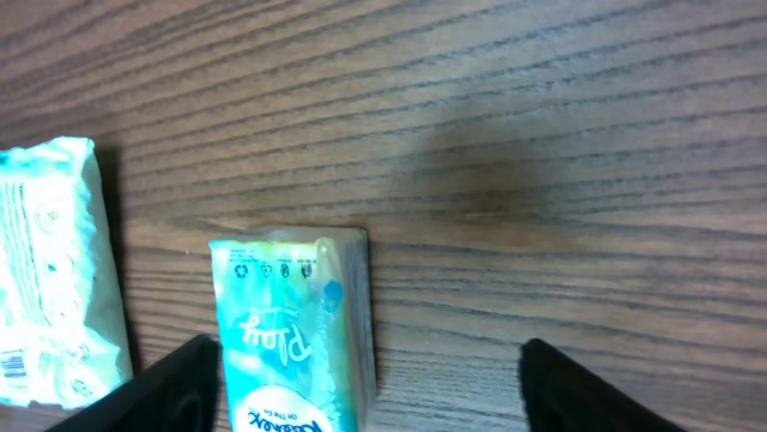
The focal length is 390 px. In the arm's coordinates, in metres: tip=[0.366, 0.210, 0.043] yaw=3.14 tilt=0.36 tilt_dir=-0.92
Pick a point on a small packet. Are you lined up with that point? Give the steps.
Small packet: pixel (291, 286)
Going straight down, the gripper lands at: (411, 289)
Gap right in the picture ~ -0.033 m
Gap up in the picture ~ 0.008 m
Picture right, in the arm's axes = (cos(yaw), sin(yaw)) = (cos(3.14), sin(3.14)) = (-1.000, 0.002)
Picture up, in the arm's axes = (-sin(yaw), cos(yaw)) = (-0.002, -1.000)
Move = gap right * picture right + gap up * picture up = -0.033 * (-1.000, 0.002) + 0.008 * (-0.002, -1.000) = (0.033, -0.008) m
New position = tip + move = (0.366, 0.210) + (0.033, -0.008) = (0.399, 0.202) m
Distance to move = sqrt(0.033**2 + (-0.008)**2) = 0.034 m
Lined up (within 0.02 m)? 0.034 >= 0.02, so no
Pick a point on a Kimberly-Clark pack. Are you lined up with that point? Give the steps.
Kimberly-Clark pack: pixel (65, 360)
Going straight down, the gripper lands at: (411, 289)
Gap right in the picture ~ -0.147 m
Gap up in the picture ~ -0.038 m
Picture right, in the arm's axes = (cos(yaw), sin(yaw)) = (cos(3.14), sin(3.14)) = (-1.000, 0.002)
Picture up, in the arm's axes = (-sin(yaw), cos(yaw)) = (-0.002, -1.000)
Move = gap right * picture right + gap up * picture up = -0.147 * (-1.000, 0.002) + (-0.038) * (-0.002, -1.000) = (0.147, 0.038) m
New position = tip + move = (0.366, 0.210) + (0.147, 0.038) = (0.513, 0.248) m
Distance to move = sqrt(0.147**2 + 0.038**2) = 0.152 m
Lined up (within 0.02 m)? 0.152 >= 0.02, so no
